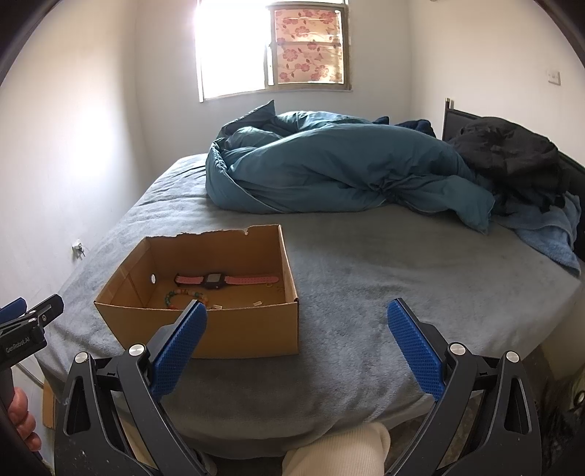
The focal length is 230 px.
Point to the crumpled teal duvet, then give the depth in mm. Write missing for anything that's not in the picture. 329,172, 662mm
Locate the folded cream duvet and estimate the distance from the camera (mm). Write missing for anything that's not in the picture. missing
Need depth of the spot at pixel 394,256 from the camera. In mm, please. 505
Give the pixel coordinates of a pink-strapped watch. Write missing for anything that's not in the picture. 223,281
